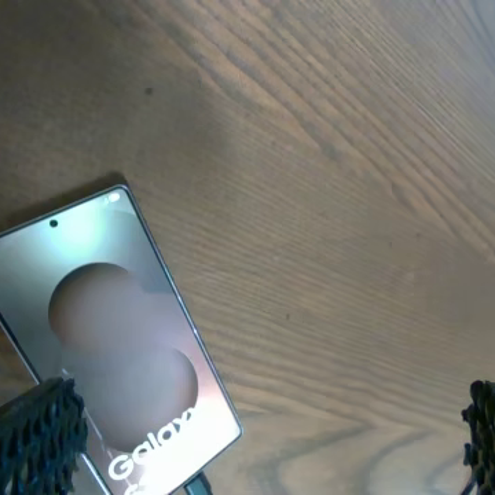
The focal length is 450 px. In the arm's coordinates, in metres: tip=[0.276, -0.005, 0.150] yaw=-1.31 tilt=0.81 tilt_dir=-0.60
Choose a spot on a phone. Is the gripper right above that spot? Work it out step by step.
Phone: at (69, 274)
Spot straight below the gripper: (84, 325)
Error right in the picture ≈ -0.008 m
Error up in the picture ≈ 0.024 m
Picture right, in the arm's axes = (cos(yaw), sin(yaw)) = (cos(-1.31), sin(-1.31)) = (0.258, -0.966)
Picture up, in the arm's axes = (-sin(yaw), cos(yaw)) = (0.966, 0.258)
Move = error right * picture right + error up * picture up = -0.008 * (0.258, -0.966) + 0.024 * (0.966, 0.258) = (0.021, 0.014) m
New position = tip + move = (0.276, -0.005) + (0.021, 0.014) = (0.297, 0.009) m
Distance to move = sqrt(0.021^2 + 0.014^2) = 0.025 m
Lined up (within 0.02 m)? 0.025 >= 0.02, so no
